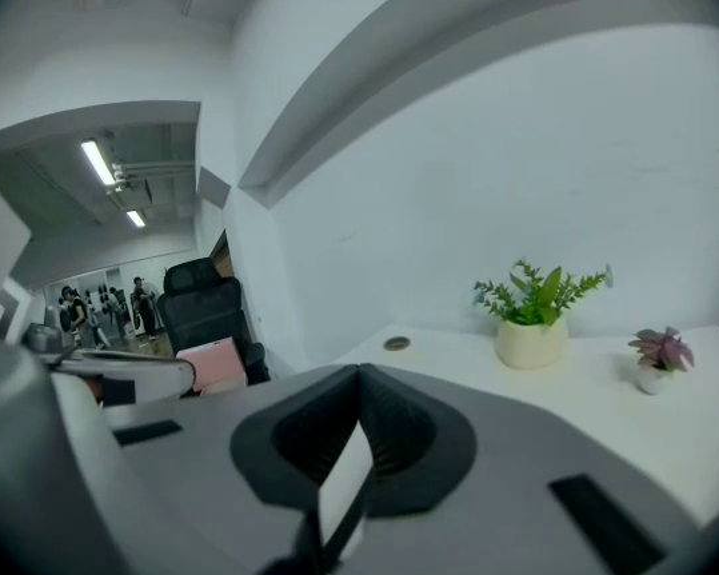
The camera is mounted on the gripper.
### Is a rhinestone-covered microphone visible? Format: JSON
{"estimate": false}

